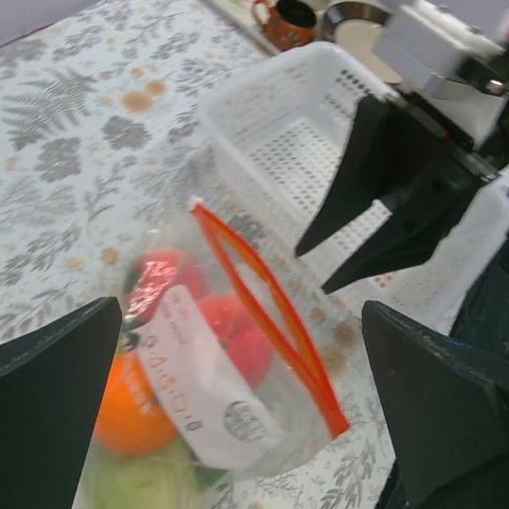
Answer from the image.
<question>Given the gripper's current pointing direction, how far ahead of the fingertips is the orange at (135, 426)?</question>
<answer>about 15 mm</answer>
<question>Are my fingertips within 80 mm of the bag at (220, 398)?</question>
<answer>no</answer>
<question>Give the horizontal offset in the image from the fingertips to the orange at (135, 426).</question>
<answer>76 mm left</answer>
<question>What's the straight-line gap from fingertip to the red fruit at (162, 269)?</question>
<answer>about 198 mm</answer>
